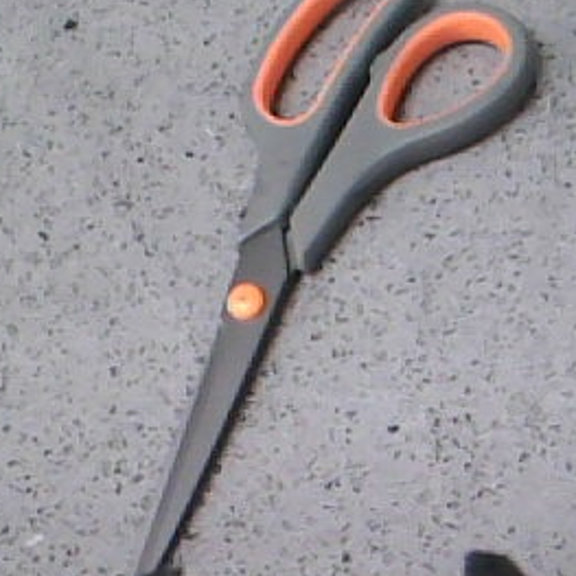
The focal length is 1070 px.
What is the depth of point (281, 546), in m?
0.261
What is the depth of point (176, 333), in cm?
29.5
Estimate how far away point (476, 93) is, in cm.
30.7
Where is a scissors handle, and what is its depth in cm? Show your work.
Position in the image: (377, 145)
Edge pixels: (307, 191), (520, 26)
Apparent size = sqrt((520 - 307)^2 + (191 - 26)^2) = 269 px
Actual size ≈ 7.5 cm
Distance = focal length * actual size / apparent size = 1070 * 7.5 / 269 = 29.8 cm
